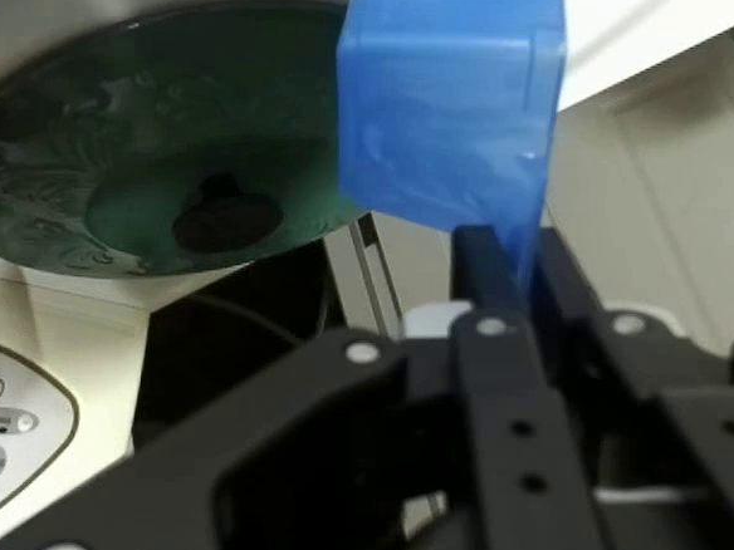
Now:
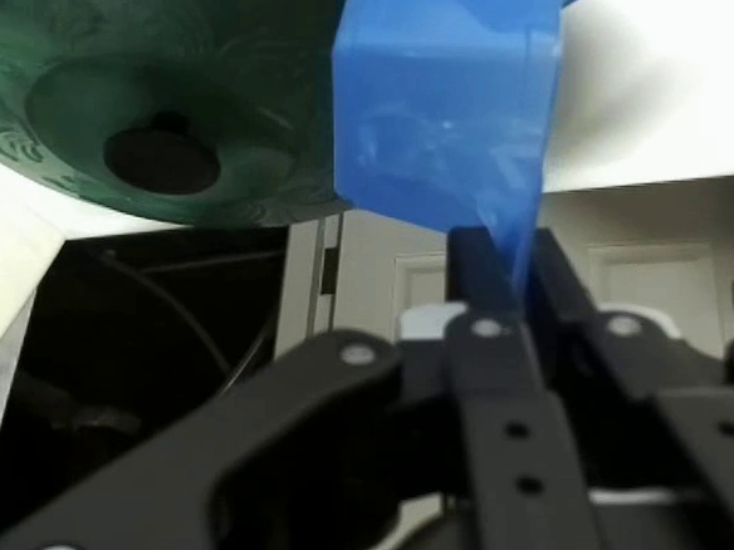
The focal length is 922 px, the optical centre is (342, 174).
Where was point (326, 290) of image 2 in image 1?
[369, 242]
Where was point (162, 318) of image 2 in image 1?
[226, 323]
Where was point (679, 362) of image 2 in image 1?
on the gripper
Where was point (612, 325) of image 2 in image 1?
on the gripper
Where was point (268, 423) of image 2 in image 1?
on the gripper
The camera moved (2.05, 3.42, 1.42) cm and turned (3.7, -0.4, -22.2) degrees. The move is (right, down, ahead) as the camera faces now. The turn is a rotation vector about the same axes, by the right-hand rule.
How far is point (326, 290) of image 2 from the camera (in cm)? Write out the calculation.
In image 1: (369, 242)
Lens distortion: small
With the camera's turn undone = (369, 242) rotated by (-3.7, 0.4, 22.2) degrees = (336, 307)
Parallax in y = 307 - 290 = 17 px
Pixels from centre = 307 - 174 = 133 px
Depth = (focal length * move down - pixels from centre * move ahead) / parallax = (922 * 3.42 - 133 * 1.42) / 17 = (3153.24 - 188.86) / 17 = 2964.38 / 17 = 174.4 cm
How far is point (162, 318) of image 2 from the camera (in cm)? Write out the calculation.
In image 1: (226, 323)
Lens distortion: small
With the camera's turn undone = (226, 323) rotated by (-3.7, 0.4, 22.2) degrees = (172, 329)
Parallax in y = 329 - 318 = 11 px
Pixels from centre = 329 - 174 = 155 px
Depth = (focal length * move down - pixels from centre * move ahead) / parallax = (922 * 3.42 - 155 * 1.42) / 11 = (3153.24 - 220.1) / 11 = 2933.14 / 11 = 266.6 cm
